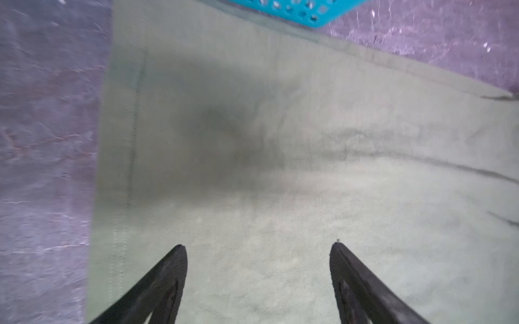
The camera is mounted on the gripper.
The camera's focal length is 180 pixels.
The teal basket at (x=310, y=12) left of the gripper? no
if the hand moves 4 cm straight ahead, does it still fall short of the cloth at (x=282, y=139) yes
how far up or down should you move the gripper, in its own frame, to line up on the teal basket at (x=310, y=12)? 12.0 cm up
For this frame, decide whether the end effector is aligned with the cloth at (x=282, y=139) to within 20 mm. no
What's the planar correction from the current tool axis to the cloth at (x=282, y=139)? 2.2 cm right, then 2.6 cm up
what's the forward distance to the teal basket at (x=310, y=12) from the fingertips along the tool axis approx. 12.2 cm
